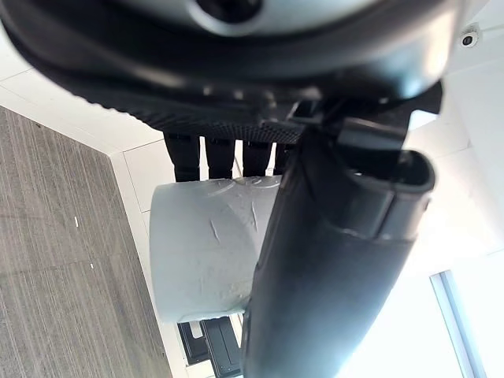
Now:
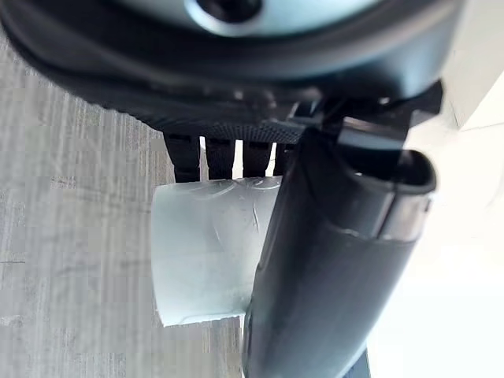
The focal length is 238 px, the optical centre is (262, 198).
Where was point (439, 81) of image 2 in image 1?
on the gripper
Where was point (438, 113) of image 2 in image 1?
on the gripper
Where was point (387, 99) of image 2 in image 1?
on the gripper
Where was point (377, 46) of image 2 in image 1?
on the gripper
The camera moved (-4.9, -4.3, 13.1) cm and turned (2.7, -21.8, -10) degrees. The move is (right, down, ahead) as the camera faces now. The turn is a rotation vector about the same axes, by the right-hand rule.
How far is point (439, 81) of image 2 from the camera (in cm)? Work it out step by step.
Same point in image 1: it moves with the camera, so can't triangulate
Depth ~ 5.7 cm
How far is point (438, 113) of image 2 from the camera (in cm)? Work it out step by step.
Same point in image 1: it moves with the camera, so can't triangulate
Depth ~ 5.5 cm
